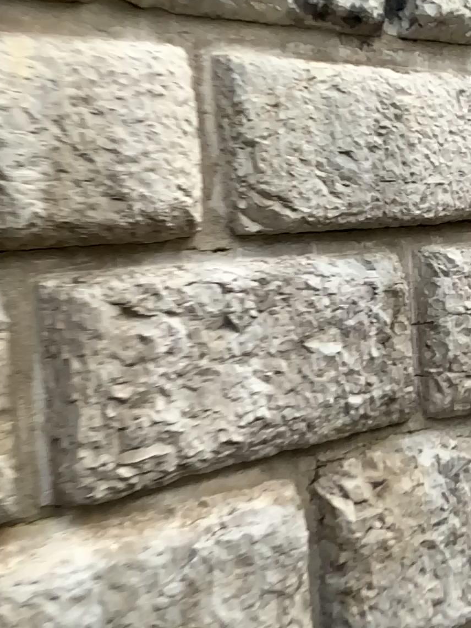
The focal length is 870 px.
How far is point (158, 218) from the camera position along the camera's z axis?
1.58 metres

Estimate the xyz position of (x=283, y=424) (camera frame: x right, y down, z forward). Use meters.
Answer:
(0.09, 0.21, 1.72)

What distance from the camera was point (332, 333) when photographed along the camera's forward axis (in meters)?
1.77

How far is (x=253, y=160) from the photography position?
1717 mm

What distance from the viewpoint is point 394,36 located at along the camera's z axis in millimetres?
1954

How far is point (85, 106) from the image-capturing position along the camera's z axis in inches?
59.3

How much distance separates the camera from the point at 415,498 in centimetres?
189

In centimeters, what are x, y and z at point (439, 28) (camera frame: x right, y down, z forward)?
(48, -67, 199)

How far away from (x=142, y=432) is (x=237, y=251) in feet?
1.36

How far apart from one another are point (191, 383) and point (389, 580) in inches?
25.3

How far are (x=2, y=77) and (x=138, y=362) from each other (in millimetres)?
531

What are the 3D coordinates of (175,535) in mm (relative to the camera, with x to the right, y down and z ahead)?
(-107, 400, 1623)

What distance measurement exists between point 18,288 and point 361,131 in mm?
787

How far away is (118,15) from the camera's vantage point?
163 cm

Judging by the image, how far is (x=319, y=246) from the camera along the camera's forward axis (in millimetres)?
1845

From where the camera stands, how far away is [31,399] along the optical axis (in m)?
1.52
